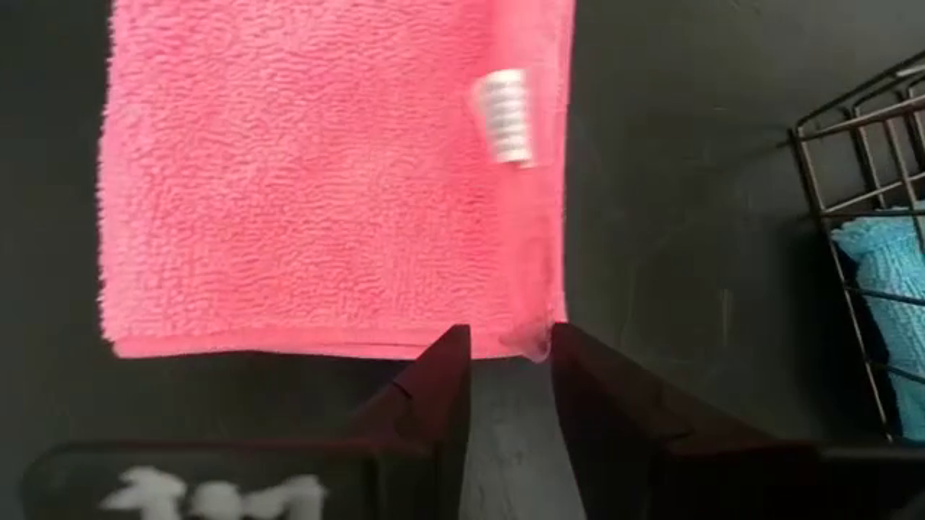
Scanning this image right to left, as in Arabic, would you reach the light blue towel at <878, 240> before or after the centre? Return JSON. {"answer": "before"}
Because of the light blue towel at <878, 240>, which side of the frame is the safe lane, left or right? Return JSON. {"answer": "left"}
